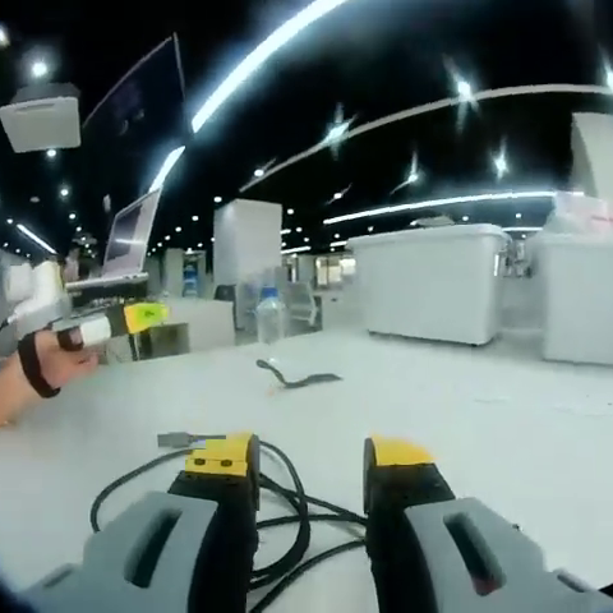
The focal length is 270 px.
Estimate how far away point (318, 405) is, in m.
0.316
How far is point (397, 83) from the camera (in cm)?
195.4
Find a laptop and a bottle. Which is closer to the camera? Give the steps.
Laptop: pixel (130, 233), depth: about 61.5 cm
Bottle: pixel (272, 316), depth: about 49.8 cm
Depths: 49.8 < 61.5
Closer: bottle
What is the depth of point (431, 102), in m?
1.942
